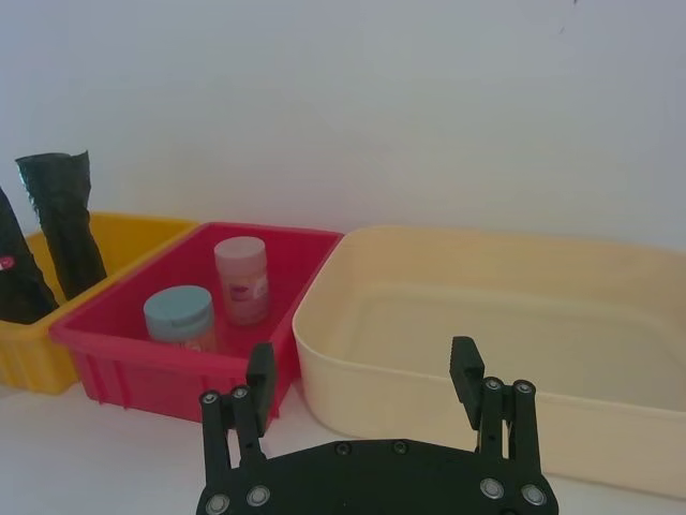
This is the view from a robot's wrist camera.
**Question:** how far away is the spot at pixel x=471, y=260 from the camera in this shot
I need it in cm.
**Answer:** Around 45 centimetres.

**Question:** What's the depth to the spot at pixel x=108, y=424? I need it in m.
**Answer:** Depth: 0.32 metres.

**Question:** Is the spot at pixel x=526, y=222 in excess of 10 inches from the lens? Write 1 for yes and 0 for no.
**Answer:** 1

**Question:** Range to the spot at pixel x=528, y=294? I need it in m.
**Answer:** I'd estimate 0.45 metres.

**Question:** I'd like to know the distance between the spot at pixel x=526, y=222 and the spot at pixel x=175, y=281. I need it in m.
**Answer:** Around 0.38 metres, point to point.

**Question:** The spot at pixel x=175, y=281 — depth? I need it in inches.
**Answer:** I'd estimate 18 inches.

